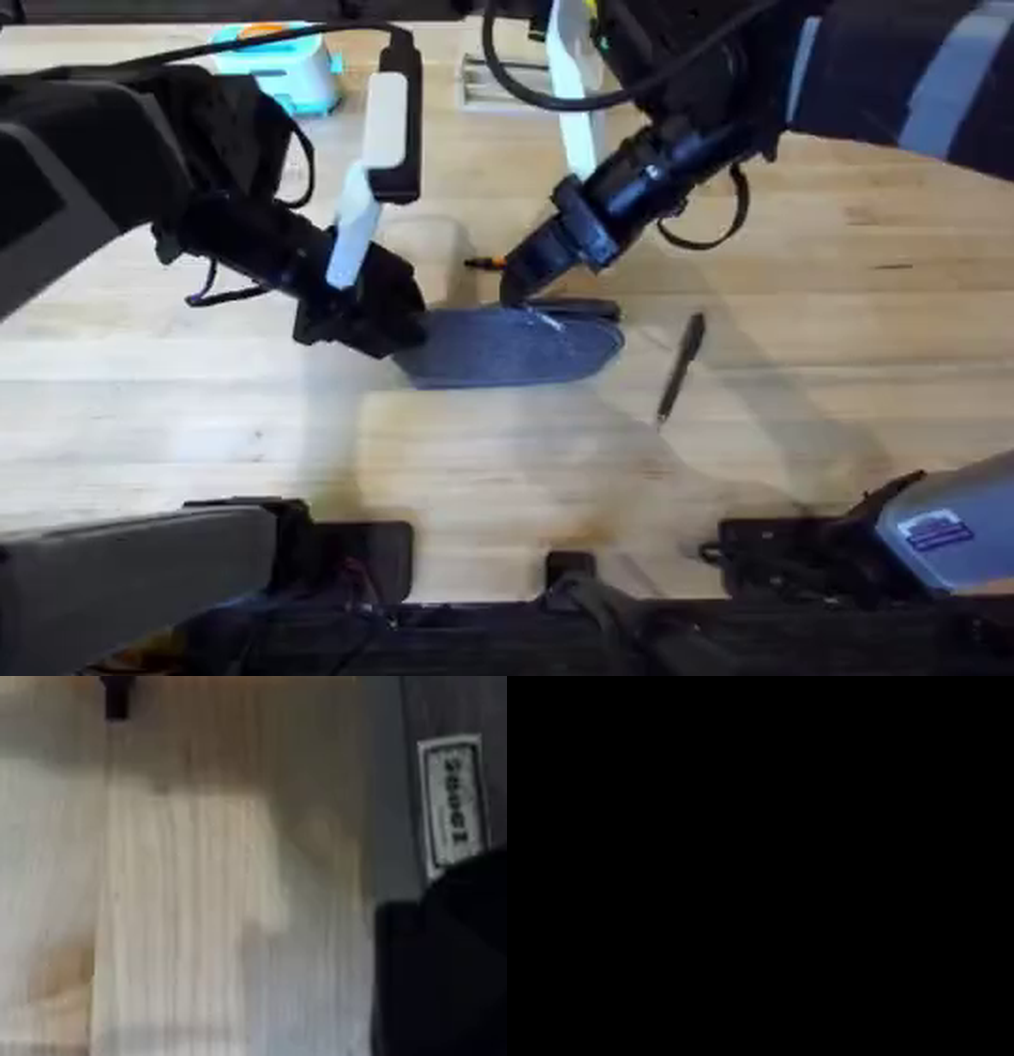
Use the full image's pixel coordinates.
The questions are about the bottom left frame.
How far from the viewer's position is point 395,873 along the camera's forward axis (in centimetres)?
25.5

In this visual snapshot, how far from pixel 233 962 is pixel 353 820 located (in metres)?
0.057

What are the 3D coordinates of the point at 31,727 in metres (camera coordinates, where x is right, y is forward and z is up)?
(-0.064, 0.252, 0.041)

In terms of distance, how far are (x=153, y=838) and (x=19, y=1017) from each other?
65 mm

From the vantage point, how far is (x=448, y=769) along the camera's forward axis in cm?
19.8

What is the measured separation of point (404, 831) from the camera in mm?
252

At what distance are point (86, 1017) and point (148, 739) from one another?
85 mm

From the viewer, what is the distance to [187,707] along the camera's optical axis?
25.3 cm

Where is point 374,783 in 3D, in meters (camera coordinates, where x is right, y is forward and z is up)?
(0.037, 0.254, 0.026)

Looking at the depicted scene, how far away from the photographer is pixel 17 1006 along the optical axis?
25.9 centimetres

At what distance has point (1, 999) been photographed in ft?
0.848

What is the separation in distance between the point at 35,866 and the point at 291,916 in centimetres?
7.6

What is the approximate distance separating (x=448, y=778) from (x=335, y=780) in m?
0.062

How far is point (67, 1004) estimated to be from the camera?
259 millimetres

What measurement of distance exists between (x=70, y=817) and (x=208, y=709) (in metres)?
0.052

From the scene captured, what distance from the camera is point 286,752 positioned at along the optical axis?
255 mm

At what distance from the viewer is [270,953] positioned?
259 millimetres

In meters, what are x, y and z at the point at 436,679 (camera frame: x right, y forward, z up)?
(0.044, 0.198, 0.045)
